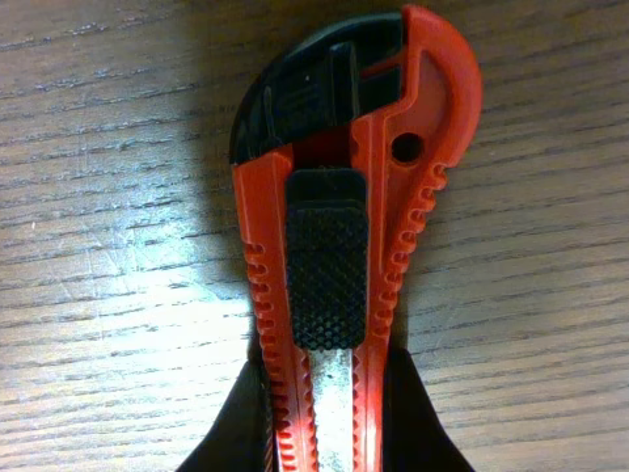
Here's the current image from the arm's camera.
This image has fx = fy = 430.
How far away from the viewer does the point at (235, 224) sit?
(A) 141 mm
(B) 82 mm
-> (B) 82 mm
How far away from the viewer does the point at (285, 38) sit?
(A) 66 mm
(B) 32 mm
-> (A) 66 mm
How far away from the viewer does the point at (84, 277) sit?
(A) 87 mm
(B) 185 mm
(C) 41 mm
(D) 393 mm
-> (A) 87 mm
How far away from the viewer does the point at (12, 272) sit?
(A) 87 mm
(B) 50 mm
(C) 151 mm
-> (A) 87 mm
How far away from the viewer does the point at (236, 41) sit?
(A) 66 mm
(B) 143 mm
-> (A) 66 mm
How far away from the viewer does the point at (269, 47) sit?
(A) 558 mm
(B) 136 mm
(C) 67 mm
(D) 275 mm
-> (C) 67 mm
